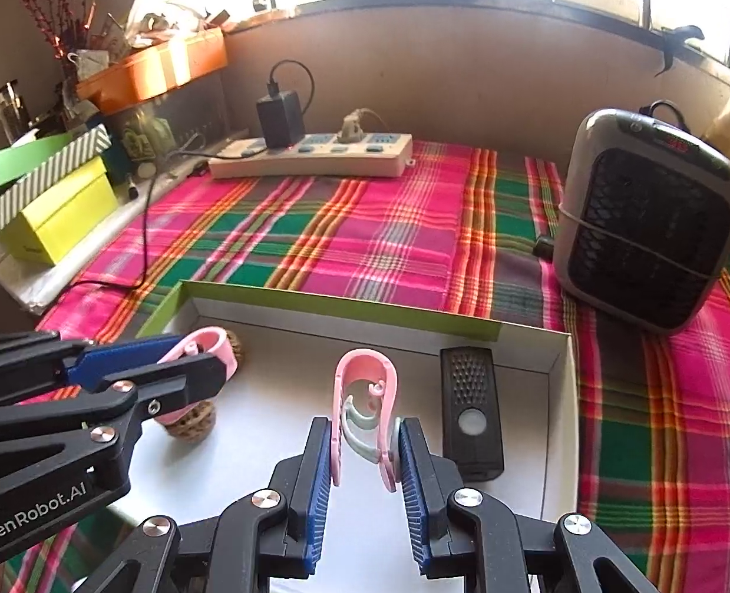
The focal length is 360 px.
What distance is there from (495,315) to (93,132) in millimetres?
533

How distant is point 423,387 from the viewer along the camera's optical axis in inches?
7.31

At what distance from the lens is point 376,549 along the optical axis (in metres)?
0.129

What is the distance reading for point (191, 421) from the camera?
0.161 metres

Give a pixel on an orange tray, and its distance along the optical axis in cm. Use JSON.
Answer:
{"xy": [152, 67], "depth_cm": 37.8}

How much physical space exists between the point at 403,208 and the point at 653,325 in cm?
22.7

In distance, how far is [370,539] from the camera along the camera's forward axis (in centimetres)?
13.3

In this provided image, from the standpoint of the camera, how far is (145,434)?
6.96 inches

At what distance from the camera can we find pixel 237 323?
23.2 centimetres

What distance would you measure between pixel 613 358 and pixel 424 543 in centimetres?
19.0

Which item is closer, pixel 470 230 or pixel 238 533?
pixel 238 533

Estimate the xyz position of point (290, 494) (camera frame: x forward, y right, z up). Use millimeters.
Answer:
(76, -18, -47)

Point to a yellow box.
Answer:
(58, 217)

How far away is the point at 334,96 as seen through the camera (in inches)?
20.20

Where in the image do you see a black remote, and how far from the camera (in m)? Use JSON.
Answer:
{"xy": [471, 408], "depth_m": 0.152}

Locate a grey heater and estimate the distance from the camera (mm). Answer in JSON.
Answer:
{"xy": [647, 232], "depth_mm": 159}

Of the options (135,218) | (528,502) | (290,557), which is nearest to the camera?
(290,557)

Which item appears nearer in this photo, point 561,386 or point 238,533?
point 238,533

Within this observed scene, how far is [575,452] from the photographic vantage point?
0.117m

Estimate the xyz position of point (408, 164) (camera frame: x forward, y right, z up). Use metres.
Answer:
(0.388, 0.048, 0.150)

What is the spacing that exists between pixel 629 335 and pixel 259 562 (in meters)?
0.247
